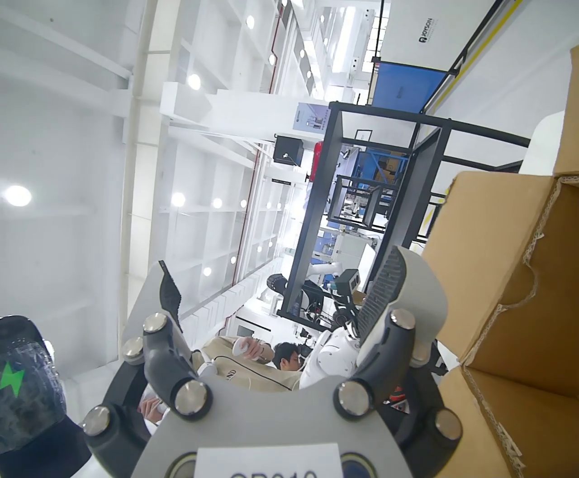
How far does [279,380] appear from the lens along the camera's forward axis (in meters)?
0.910

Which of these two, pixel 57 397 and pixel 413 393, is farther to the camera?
pixel 57 397

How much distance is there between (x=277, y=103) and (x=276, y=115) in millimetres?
172

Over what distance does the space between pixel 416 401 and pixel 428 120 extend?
0.761m

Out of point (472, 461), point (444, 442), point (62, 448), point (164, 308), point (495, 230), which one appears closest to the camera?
point (444, 442)

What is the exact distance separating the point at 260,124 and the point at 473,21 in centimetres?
279.0

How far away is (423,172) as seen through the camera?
26.87 inches

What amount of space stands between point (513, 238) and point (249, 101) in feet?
13.210

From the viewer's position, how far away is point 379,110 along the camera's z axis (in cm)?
62.0

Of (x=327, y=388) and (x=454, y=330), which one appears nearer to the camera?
(x=327, y=388)

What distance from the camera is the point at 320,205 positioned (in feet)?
2.839

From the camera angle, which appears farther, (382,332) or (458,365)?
(458,365)

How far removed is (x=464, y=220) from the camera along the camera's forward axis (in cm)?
27.1

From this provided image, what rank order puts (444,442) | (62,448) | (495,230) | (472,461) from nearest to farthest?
1. (444,442)
2. (472,461)
3. (495,230)
4. (62,448)

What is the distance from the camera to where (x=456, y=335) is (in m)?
0.275

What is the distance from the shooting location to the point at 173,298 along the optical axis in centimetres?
9.9

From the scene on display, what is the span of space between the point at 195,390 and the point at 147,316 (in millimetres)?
41

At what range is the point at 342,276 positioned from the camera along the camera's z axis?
0.433 m

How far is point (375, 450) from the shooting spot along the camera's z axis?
0.167ft

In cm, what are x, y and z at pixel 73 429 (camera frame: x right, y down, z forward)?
(-38.2, 34.2, 36.3)

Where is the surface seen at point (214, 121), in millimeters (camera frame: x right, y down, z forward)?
(-1188, -2024, 3674)

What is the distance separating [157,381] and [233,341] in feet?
3.555

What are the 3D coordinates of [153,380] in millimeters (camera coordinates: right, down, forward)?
(-39, 41, 64)
